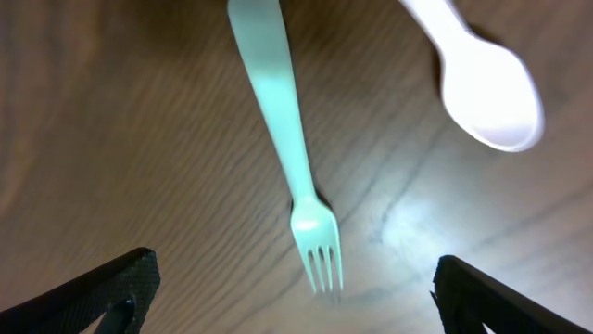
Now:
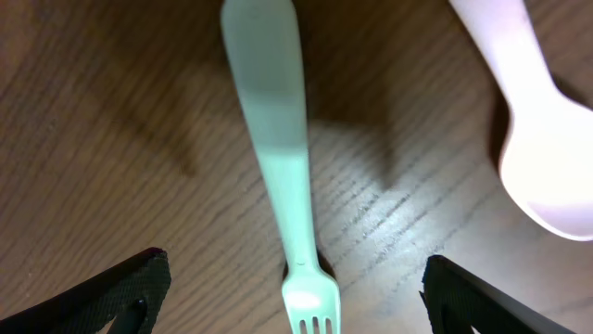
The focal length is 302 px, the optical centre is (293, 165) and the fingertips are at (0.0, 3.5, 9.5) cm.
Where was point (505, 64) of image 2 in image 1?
[429, 21]
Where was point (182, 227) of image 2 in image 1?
[209, 177]
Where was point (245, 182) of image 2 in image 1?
[255, 133]
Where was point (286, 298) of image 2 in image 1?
[295, 230]
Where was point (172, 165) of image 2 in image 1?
[198, 125]
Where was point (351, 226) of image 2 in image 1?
[341, 163]
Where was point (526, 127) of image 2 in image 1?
[457, 69]
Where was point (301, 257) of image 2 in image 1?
[302, 190]
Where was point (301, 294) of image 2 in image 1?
[306, 225]
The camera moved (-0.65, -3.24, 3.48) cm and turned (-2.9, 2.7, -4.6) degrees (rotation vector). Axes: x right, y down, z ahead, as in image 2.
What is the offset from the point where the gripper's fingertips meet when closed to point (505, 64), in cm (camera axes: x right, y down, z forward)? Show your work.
Match in image 1: (429, 21)
Lens distortion: small
Without the rotation = (429, 21) rotated by (2.9, -2.7, 4.6) degrees = (427, 16)
Disparity in x = 427 - 505 = -78 px
Pixels from centre = 427 - 293 = 134 px
Depth = (focal length * move right - pixels from centre * move ahead) / disparity = (302 * (-0.65) - 134 * 3.48) / (-78) = (-196.3 - 466.32) / (-78) = -662.62 / (-78) = 8.5 cm
Right of the camera = (x - centre x) * depth / focal length = (505 - 293) * 8.5 / 302 = 6.0 cm
Down from the camera = (y - centre y) * depth / focal length = (64 - 165) * 8.5 / 302 = -2.8 cm
From the fingertips = (right, down, depth) - fingertips = (6.0, -2.8, 8.5) - (0.0, 3.5, 9.5) = (6.0, -6.3, -1.0) cm
Between the fingers? no
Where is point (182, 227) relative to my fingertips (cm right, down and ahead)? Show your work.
Match in image 1: (209, 177)
Lens distortion: small
Without the rotation = (209, 177) rotated by (2.9, -2.7, 4.6) degrees = (193, 154)
Disparity in y = 154 - 227 = -73 px
Pixels from centre = 154 - 165 = -11 px
Depth = (focal length * move down - pixels from centre * move ahead) / disparity = (302 * (-3.24) - (-11) * 3.48) / (-73) = (-978.48 - (-38.28)) / (-73) = -940.2 / (-73) = 12.9 cm
Right of the camera = (x - centre x) * depth / focal length = (182 - 293) * 12.9 / 302 = -4.7 cm
Down from the camera = (y - centre y) * depth / focal length = (227 - 165) * 12.9 / 302 = 2.6 cm
From the fingertips = (right, down, depth) - fingertips = (-4.7, 2.6, 12.9) - (0.0, 3.5, 9.5) = (-4.7, -0.9, 3.4) cm
Between the fingers? no
